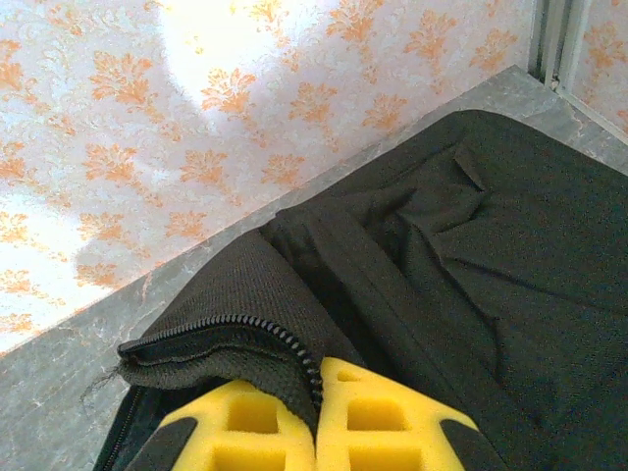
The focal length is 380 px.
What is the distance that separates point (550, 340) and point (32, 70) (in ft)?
1.448

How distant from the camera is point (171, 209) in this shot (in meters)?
0.465

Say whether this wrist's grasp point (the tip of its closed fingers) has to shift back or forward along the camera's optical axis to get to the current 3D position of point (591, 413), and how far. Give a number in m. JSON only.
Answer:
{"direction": "forward", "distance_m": 0.131}

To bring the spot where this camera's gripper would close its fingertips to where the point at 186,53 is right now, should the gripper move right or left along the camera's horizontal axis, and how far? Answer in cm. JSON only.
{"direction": "left", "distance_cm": 11.7}

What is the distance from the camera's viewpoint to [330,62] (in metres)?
0.391

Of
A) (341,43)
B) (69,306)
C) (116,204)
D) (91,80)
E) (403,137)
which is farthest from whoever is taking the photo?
(69,306)

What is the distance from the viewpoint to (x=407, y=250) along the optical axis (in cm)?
31.7

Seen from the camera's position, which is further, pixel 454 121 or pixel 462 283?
pixel 454 121

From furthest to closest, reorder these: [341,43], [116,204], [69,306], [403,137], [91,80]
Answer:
[69,306] → [403,137] → [116,204] → [341,43] → [91,80]

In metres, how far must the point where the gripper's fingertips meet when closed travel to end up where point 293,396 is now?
0.025

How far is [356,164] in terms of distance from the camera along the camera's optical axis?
487 mm

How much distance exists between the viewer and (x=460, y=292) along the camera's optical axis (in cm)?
29.3

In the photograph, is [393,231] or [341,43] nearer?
[393,231]

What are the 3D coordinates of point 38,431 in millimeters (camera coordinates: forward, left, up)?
(460, 337, -240)

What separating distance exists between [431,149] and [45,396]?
0.552 m

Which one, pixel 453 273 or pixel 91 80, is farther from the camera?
pixel 91 80

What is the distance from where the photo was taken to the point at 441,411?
6.6 centimetres

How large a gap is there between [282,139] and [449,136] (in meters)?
0.184

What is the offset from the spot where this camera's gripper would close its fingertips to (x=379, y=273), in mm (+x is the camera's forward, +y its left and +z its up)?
(195, -46, 4)

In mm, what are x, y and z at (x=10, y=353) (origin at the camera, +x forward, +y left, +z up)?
(546, 442, -174)

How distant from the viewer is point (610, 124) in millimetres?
417

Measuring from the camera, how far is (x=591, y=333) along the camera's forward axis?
247 millimetres

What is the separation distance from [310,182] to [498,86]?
25.9 cm

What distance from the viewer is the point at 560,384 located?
236mm

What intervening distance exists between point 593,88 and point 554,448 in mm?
394

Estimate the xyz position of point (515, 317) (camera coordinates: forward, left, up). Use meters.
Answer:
(0.268, -0.139, -0.060)

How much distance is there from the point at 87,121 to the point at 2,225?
0.535ft
